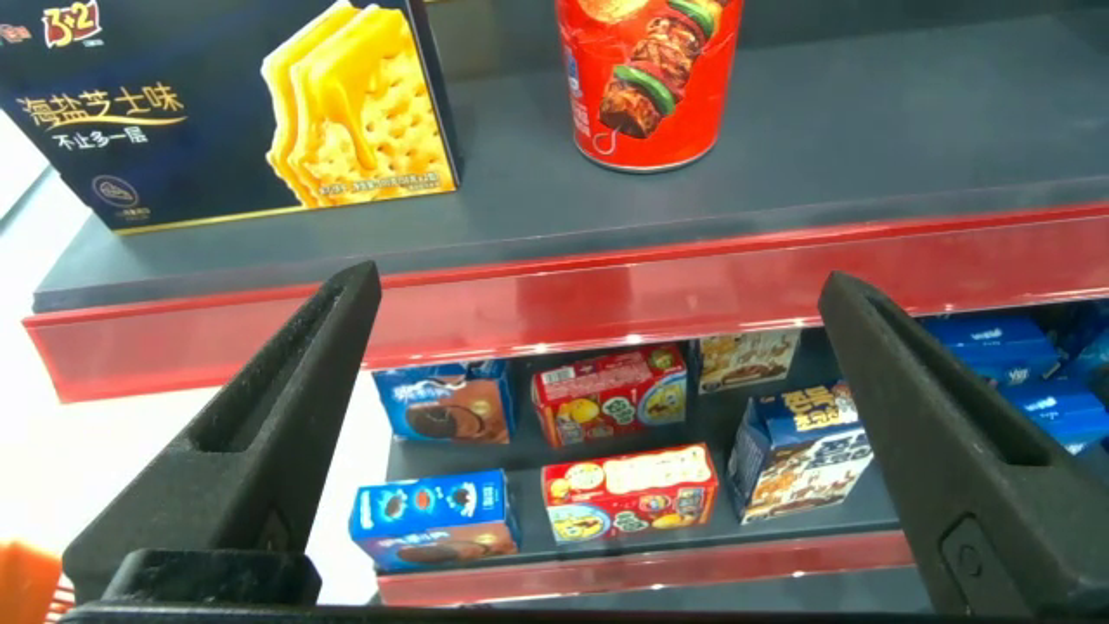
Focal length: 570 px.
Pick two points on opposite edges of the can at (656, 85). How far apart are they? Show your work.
Physical size ≈ 6.3 cm
Edges: (569, 85), (726, 85)
Apparent size = 726 - 569 = 157 px
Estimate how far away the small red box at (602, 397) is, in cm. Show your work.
Physical size ≈ 14.2 cm
Edges: (537, 412), (684, 379)
Apparent size = sqrt((684 - 537)^2 + (412 - 379)^2) = 151 px
Depth = focal length * physical size / apparent size = 570 * 14.2 / 151 = 53.6 cm
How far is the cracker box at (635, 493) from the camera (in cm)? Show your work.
Physical size ≈ 14.2 cm
Edges: (547, 506), (717, 482)
Apparent size = sqrt((717 - 547)^2 + (506 - 482)^2) = 172 px
Depth = focal length * physical size / apparent size = 570 * 14.2 / 172 = 47.1 cm
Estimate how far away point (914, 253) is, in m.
0.22
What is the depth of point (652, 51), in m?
0.20
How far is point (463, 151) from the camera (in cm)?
27.1
